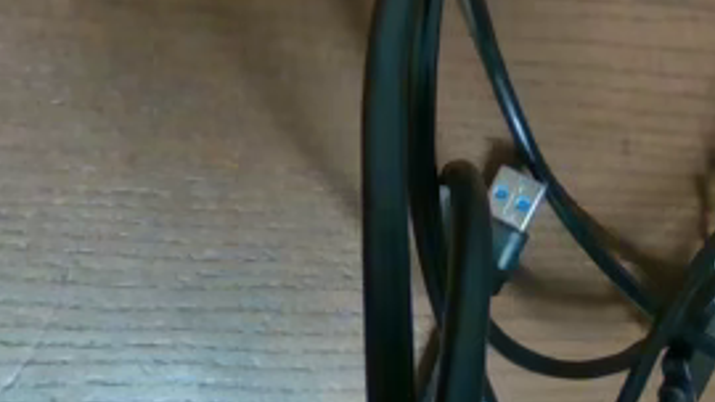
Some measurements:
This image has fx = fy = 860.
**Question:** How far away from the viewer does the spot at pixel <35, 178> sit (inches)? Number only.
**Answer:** 7.6

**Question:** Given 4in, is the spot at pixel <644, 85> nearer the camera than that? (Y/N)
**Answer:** N

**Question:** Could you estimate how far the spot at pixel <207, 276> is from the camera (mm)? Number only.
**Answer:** 203

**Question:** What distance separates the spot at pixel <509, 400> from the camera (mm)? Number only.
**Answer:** 223

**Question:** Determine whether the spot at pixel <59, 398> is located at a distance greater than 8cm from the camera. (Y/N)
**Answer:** Y

